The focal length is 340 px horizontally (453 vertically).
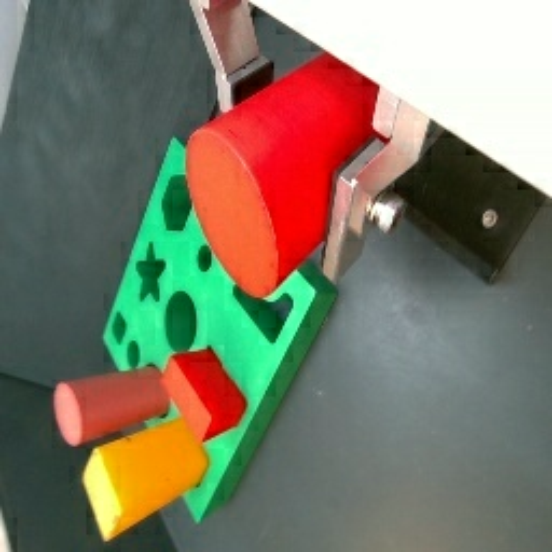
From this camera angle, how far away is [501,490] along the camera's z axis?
0.254 meters

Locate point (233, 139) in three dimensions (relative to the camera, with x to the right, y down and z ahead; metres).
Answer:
(-0.012, -0.035, 0.113)

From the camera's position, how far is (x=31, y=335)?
1.555 ft

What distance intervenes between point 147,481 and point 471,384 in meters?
0.277

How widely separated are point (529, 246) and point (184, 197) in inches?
13.78

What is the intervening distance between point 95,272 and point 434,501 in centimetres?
44.1

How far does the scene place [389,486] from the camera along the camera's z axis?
298mm

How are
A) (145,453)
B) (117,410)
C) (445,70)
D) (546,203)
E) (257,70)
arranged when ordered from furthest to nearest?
(117,410)
(145,453)
(546,203)
(257,70)
(445,70)

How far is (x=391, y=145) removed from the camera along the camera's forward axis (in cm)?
10.2

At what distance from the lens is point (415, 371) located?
0.949 feet

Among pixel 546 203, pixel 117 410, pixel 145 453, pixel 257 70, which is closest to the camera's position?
pixel 257 70

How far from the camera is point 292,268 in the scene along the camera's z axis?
4.91 inches

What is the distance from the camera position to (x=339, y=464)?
323mm

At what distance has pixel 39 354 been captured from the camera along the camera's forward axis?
48.5 centimetres

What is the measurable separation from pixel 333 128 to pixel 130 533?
461 millimetres

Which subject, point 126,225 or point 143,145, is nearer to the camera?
point 143,145

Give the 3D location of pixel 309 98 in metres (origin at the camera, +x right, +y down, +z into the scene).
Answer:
(0.015, -0.050, 0.125)

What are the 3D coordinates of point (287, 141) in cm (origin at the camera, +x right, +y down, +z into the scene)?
(0.6, -3.5, 11.5)

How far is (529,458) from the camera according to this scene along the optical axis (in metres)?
0.245

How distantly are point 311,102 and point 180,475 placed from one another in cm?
29.1

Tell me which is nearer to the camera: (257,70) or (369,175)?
(369,175)

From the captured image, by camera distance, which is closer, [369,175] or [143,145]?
[369,175]

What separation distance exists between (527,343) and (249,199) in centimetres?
24.6
